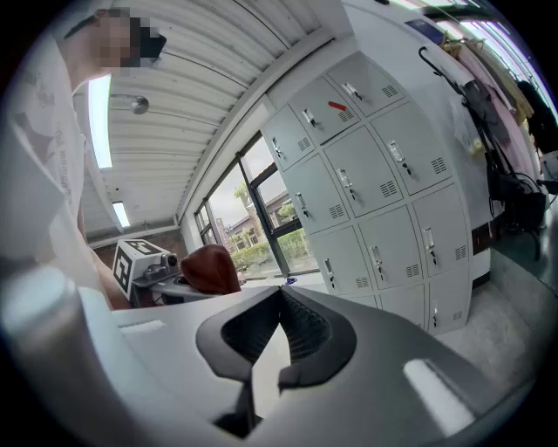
(1) How much is the distance from the spot at (395, 287) to the lockers seen at (375, 175)?
Solution: 24.5 in
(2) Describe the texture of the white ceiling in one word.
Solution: Ridged
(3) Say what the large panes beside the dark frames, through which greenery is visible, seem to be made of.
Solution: They seem to be made of glass.
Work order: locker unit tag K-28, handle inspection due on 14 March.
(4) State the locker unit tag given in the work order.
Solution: The locker unit tag is K-28.
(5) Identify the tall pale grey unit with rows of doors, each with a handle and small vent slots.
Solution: It is a bank of lockers.
